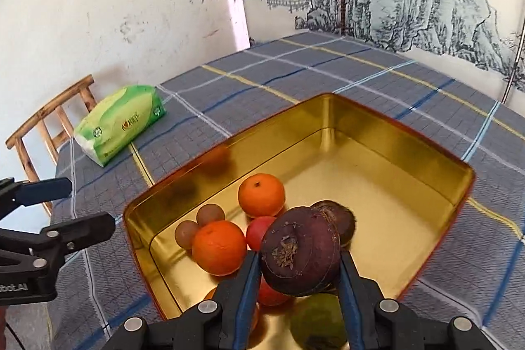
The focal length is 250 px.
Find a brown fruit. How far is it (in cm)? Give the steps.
Position in the image: (301, 243)
Edge pixels: (299, 296), (301, 207)
Apparent span = √((301 − 299)² + (296 − 207)²) = 89 px
Actual span ≈ 4.0 cm
Distance from the camera = focal length × actual span ÷ apparent span = 250 × 4.0 ÷ 89 = 11.2 cm
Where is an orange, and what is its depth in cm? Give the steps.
Position in the image: (260, 191)
Edge pixels: (238, 196), (285, 193)
Apparent span = √((285 − 238)² + (196 − 193)²) = 47 px
Actual span ≈ 3.8 cm
Distance from the camera = focal length × actual span ÷ apparent span = 250 × 3.8 ÷ 47 = 20.2 cm
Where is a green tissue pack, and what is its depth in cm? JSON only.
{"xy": [120, 117], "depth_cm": 28.0}
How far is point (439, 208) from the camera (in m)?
0.21
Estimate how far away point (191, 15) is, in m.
0.78
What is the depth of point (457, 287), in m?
0.15
